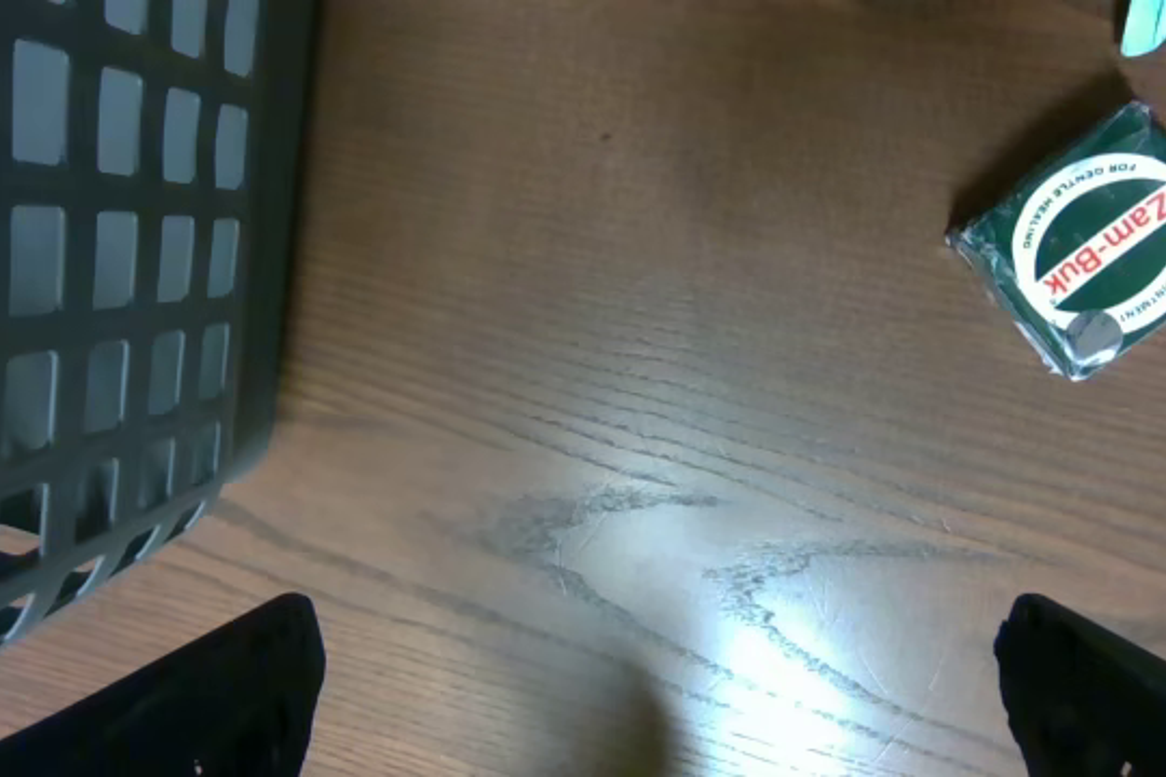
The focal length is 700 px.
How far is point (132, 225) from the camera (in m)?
0.19
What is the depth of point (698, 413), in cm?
27.2
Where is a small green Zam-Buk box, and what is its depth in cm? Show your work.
Position in the image: (1110, 240)
Opposite edges: (1046, 167), (1160, 324)
Apparent span = √((1160 - 1046)² + (324 - 167)²) = 194 px
Real span ≈ 6.1 cm
Depth = focal length · real span / apparent span = 700 · 6.1 / 194 = 22.0 cm
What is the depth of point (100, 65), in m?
0.17
